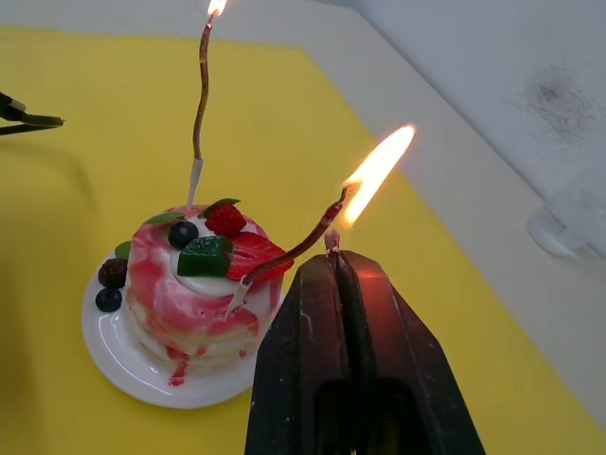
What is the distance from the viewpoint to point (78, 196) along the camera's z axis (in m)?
0.273

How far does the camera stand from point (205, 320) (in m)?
0.186

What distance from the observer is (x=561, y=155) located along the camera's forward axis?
0.574 metres

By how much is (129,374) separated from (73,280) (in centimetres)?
7.6

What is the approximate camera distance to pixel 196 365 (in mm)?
207

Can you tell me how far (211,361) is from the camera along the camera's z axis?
0.680 feet

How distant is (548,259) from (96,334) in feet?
1.640

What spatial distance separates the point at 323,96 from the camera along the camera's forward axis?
0.501 m

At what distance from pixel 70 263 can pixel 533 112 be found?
67.0cm

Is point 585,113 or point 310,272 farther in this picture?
point 585,113

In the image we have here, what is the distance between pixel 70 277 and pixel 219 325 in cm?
11.6

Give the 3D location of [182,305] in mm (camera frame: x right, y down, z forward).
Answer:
(-59, 37, 184)

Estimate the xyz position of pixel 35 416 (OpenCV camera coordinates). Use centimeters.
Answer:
(-13.3, 9.3, 18.5)

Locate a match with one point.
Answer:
(332, 241)

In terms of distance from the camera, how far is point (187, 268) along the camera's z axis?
18.6 cm

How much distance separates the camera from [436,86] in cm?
73.1

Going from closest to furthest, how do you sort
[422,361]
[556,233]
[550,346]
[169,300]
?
1. [422,361]
2. [169,300]
3. [550,346]
4. [556,233]

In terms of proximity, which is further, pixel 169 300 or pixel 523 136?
pixel 523 136
